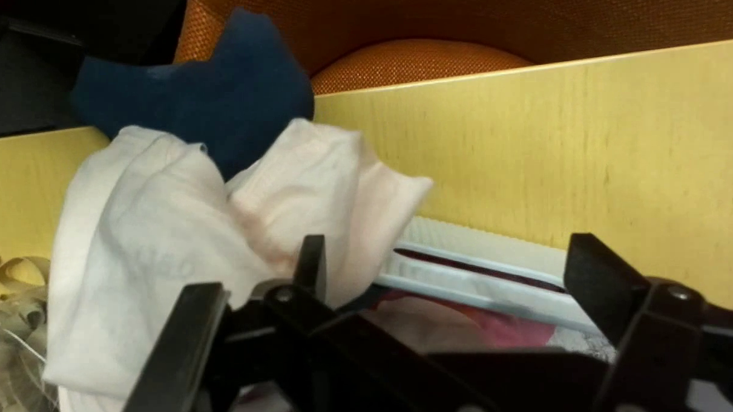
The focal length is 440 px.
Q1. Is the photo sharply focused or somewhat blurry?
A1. Somewhat blurry

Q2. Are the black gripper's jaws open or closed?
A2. Open

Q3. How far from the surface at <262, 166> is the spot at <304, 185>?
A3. Approximately 20 mm.

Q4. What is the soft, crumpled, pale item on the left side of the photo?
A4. A piece of cloth or clothing

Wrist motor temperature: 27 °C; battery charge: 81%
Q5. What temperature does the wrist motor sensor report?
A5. 27 °C

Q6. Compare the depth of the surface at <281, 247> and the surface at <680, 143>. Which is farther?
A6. The surface at <680, 143>.

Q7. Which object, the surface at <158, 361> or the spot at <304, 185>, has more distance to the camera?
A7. The spot at <304, 185>.

